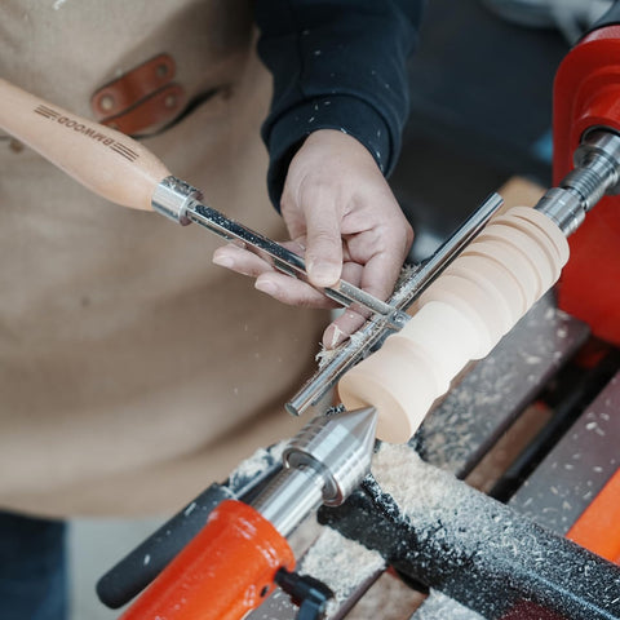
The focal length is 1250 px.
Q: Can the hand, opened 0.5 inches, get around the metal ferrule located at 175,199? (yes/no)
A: No.
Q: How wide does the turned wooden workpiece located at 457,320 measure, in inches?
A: 2.0
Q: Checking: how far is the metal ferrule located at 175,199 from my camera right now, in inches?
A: 32.7
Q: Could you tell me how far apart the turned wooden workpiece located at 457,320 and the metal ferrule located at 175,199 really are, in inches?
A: 8.6
